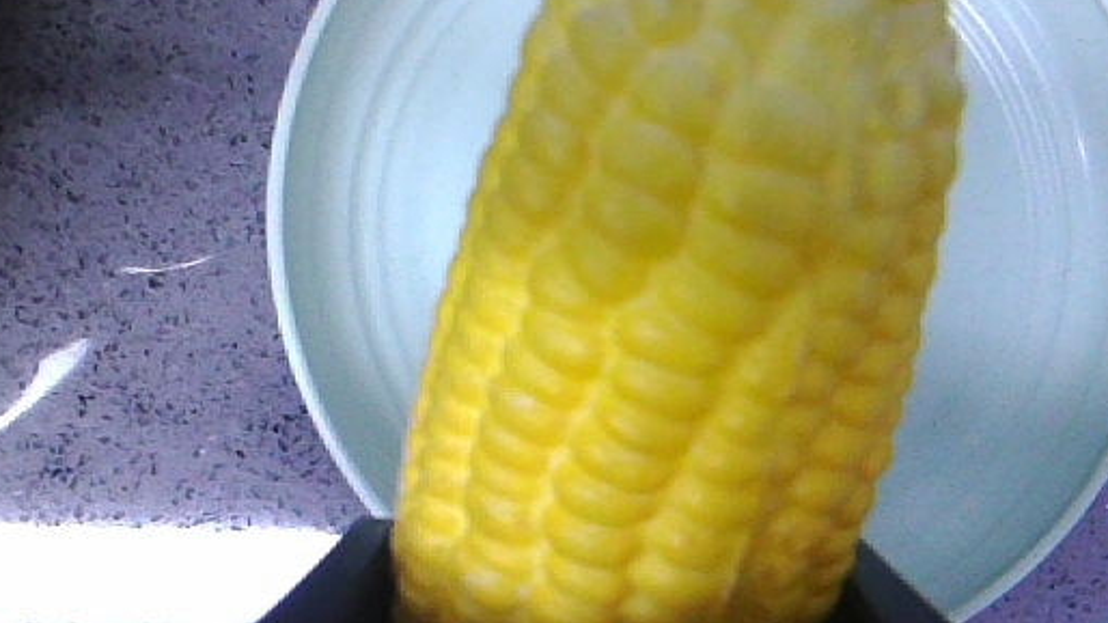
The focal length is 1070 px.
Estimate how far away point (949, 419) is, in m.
0.254
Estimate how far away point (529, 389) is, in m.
0.091
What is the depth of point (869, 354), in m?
0.091
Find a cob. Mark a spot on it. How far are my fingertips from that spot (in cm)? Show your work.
Where the fingertips would meet: at (608, 603), depth ≈ 12.0 cm
Cob: at (671, 367), depth ≈ 8.7 cm
Ahead = object depth - fingertip depth = 8.7 - 12.0 = -3.3 cm
Right of the fingertips ≈ 0.5 cm
Down from the fingertips ≈ -2.7 cm
Straight-line distance = sqrt(ahead^2 + right^2 + down^2) = sqrt((-3.3)^2 + 0.5^2 + (-2.7)^2) = 4.3 cm
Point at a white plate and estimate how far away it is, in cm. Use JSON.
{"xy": [1048, 311], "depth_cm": 24.9}
